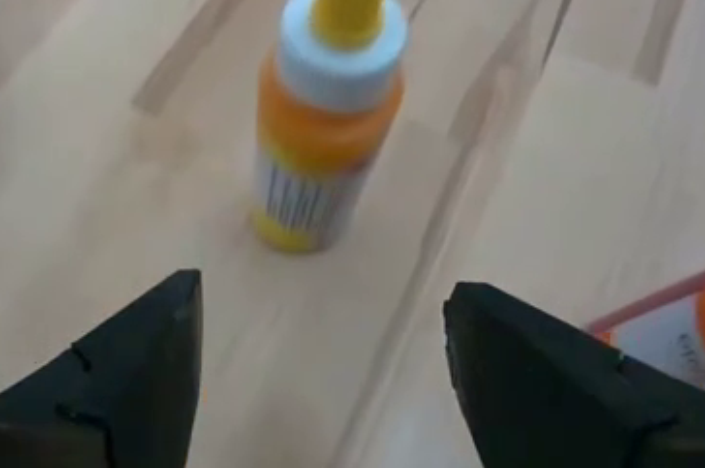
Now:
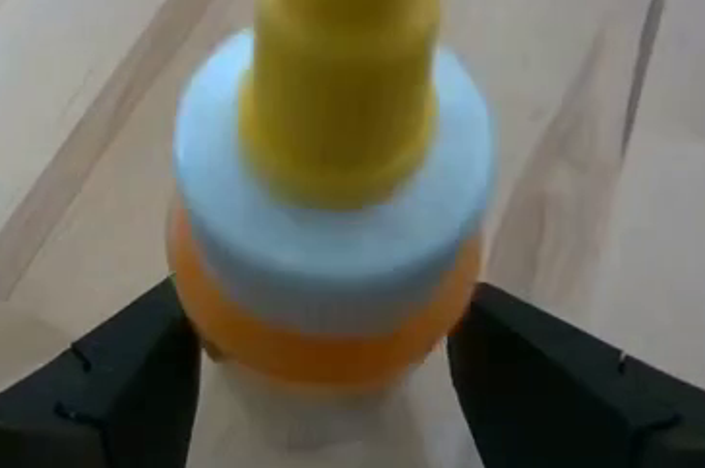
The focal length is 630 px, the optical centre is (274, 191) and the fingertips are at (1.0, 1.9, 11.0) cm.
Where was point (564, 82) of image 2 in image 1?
[510, 21]
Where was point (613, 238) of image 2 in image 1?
[527, 122]
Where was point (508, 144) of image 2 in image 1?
[472, 55]
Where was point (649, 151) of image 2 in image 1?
[559, 66]
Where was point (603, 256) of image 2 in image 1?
[520, 132]
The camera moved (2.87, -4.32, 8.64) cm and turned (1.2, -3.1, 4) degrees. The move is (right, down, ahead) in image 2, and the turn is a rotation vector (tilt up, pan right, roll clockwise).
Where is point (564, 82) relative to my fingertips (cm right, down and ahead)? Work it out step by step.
Match in image 1: (510, 21)
Lens distortion: small
With the camera's turn undone = (510, 21) rotated by (-1.2, 3.1, -4) degrees = (536, 14)
Shift in y = 14 - 82 = -68 px
Pixels from centre = 14 - 191 = -177 px
Depth = (focal length · move down - pixels from centre · move ahead) / shift = (630 · (-4.32) - (-177) · 8.64) / (-68) = (-2721.6 - (-1529.28)) / (-68) = -1192.32 / (-68) = 17.5 cm
Right of the camera = (x - centre x) · depth / focal length = (564 - 274) · 17.5 / 630 = 8.1 cm
Down from the camera = (y - centre y) · depth / focal length = (82 - 191) · 17.5 / 630 = -3.0 cm
Offset = (right, down, depth) - fingertips = (8.1, -3.0, 17.5) - (1.0, 1.9, 11.0) = (7.1, -4.9, 6.5) cm
Is that point where the fingertips would close? no
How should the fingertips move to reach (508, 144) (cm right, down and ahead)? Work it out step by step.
Match in image 1: (472, 55)
Lens distortion: small
With the camera's turn undone = (472, 55) rotated by (-1.2, 3.1, -4) degrees = (499, 52)
Shift in y = 52 - 144 = -92 px
Pixels from centre = 52 - 191 = -139 px
Depth = (focal length · move down - pixels from centre · move ahead) / shift = (630 · (-4.32) - (-139) · 8.64) / (-92) = (-2721.6 - (-1200.96)) / (-92) = -1520.64 / (-92) = 16.5 cm
Right of the camera = (x - centre x) · depth / focal length = (508 - 274) · 16.5 / 630 = 6.1 cm
Down from the camera = (y - centre y) · depth / focal length = (144 - 191) · 16.5 / 630 = -1.2 cm
Offset = (right, down, depth) - fingertips = (6.1, -1.2, 16.5) - (1.0, 1.9, 11.0) = (5.1, -3.1, 5.5) cm
Is that point where the fingertips would close? no
